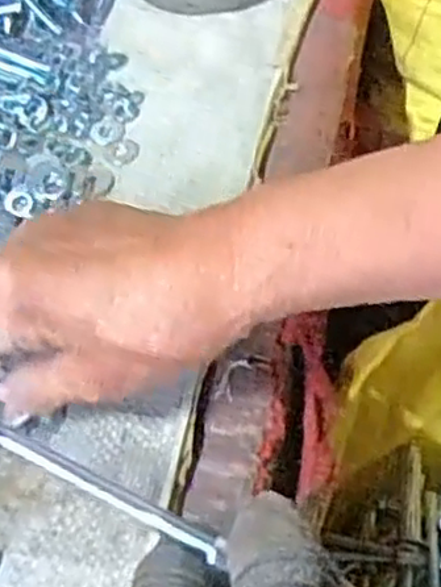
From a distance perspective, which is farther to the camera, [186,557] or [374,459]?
[374,459]

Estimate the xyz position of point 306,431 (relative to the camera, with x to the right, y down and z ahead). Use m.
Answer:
(0.035, 0.055, 0.357)

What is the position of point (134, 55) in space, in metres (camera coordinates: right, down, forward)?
(-0.051, -0.140, 0.501)

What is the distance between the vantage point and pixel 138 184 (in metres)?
0.441

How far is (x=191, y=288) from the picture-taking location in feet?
0.996

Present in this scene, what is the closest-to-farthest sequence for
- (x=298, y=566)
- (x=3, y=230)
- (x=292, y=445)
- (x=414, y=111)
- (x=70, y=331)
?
(x=298, y=566), (x=70, y=331), (x=292, y=445), (x=3, y=230), (x=414, y=111)

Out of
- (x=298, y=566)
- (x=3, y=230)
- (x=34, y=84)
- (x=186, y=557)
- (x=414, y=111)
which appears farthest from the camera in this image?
(x=414, y=111)

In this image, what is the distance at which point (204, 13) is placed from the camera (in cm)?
51.2

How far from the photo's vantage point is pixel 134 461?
344mm

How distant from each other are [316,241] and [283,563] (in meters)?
0.113

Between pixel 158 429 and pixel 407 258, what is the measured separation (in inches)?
4.71

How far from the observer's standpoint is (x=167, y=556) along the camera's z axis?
9.96 inches

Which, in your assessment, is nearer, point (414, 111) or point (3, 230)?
point (3, 230)

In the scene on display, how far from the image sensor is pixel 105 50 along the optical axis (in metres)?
0.508

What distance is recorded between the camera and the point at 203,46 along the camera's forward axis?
49.5cm

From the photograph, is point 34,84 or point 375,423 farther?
point 34,84

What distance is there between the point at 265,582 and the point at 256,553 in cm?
1.0

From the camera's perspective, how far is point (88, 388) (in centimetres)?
32.1

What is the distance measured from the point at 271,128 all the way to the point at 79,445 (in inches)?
7.44

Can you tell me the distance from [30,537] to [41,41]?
308 mm

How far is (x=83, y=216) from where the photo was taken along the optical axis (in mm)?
331

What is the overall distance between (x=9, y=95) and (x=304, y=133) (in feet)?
0.551

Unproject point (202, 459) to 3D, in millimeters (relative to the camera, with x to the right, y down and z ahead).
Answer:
(-7, 62, 339)
